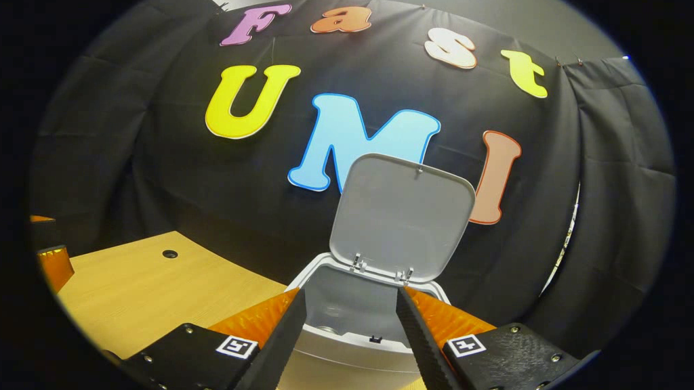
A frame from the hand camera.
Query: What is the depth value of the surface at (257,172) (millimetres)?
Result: 553 millimetres.
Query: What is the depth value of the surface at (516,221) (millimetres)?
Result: 489 millimetres.
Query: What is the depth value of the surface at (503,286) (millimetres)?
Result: 488 millimetres.
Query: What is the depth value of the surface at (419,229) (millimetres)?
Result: 283 millimetres.
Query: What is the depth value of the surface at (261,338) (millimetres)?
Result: 75 millimetres.
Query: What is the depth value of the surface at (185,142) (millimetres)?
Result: 544 millimetres.
